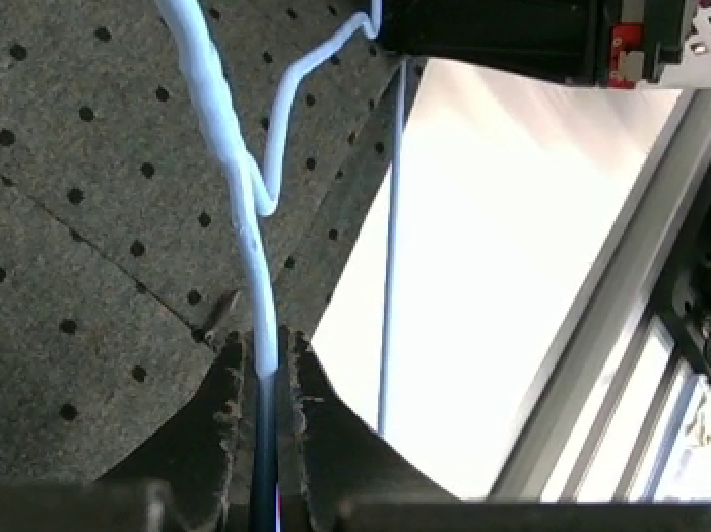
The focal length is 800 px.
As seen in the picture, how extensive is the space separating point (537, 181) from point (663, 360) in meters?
0.124

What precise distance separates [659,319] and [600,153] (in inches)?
3.62

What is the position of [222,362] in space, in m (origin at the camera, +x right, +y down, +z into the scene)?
(-0.022, 0.015, 0.124)

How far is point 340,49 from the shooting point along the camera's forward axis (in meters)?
0.275

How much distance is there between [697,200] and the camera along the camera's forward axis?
1.544ft

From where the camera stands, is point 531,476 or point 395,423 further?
point 531,476

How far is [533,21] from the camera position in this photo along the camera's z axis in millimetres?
237

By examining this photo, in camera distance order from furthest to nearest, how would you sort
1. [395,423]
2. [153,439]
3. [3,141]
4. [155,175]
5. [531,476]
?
[531,476]
[395,423]
[155,175]
[3,141]
[153,439]

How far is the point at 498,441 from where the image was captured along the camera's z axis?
0.334 meters

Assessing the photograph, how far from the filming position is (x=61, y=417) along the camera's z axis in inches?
7.53

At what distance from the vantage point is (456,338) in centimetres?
32.4

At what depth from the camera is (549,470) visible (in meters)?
0.352

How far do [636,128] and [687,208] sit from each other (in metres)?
0.058

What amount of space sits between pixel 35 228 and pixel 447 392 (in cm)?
18.1

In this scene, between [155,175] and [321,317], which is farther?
[321,317]

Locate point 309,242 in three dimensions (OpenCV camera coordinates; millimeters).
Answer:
(-16, -8, 262)

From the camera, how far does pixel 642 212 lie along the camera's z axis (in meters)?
0.441

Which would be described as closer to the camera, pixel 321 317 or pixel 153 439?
pixel 153 439

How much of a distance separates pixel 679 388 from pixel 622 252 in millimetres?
77

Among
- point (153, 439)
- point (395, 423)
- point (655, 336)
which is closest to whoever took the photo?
point (153, 439)

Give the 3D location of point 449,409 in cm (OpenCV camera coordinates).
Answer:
(3.6, 5.6, 31.6)

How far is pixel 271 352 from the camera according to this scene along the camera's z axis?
0.128 meters

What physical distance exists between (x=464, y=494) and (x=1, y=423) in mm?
192
